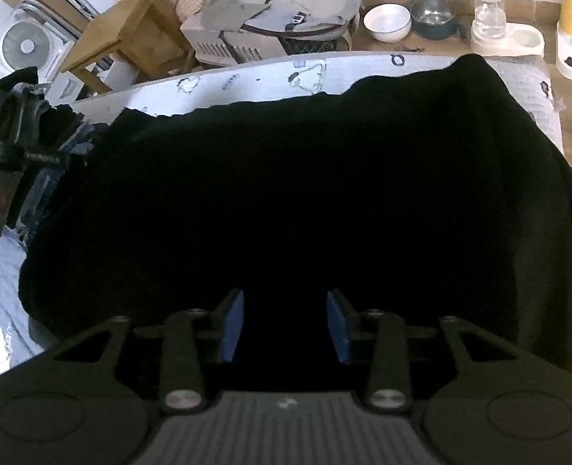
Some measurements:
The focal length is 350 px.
Operator: what's the real distance pixel (x=458, y=118) to pixel (x=551, y=18)
(Unit: cm)
Robot: 100.1 cm
Operator: Need the farther of pixel (x=30, y=95) and pixel (x=540, y=135) from the camera.
Robot: pixel (x=30, y=95)
Operator: How much distance separates the camera from pixel (x=458, y=118)? (Unit: cm)
Robot: 20.4 cm
Operator: How far away does pixel (x=97, y=50) sit from the point where this was shot? (Unit: cm)
Robot: 81.8 cm
Operator: what is distance of pixel (x=551, y=18) to the camera
(Unit: cm)
Robot: 66.8 cm
